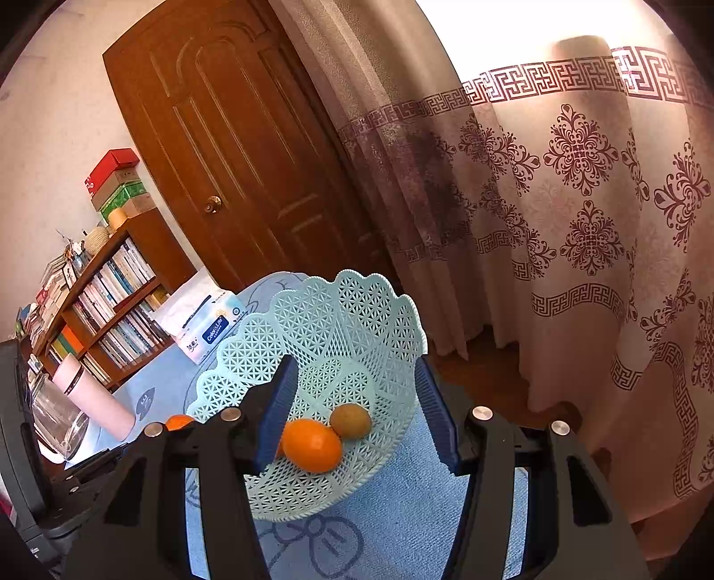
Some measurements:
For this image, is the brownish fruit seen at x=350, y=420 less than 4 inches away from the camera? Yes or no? no
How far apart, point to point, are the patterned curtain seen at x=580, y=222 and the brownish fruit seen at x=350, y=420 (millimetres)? 460 millimetres
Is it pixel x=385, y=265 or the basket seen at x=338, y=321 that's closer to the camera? The basket seen at x=338, y=321 is closer to the camera.
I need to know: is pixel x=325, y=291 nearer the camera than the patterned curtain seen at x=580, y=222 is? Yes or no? yes
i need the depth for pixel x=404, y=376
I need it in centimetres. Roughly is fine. 18 centimetres or so.
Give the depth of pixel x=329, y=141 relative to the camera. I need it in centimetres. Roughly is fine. The depth is 98 centimetres.
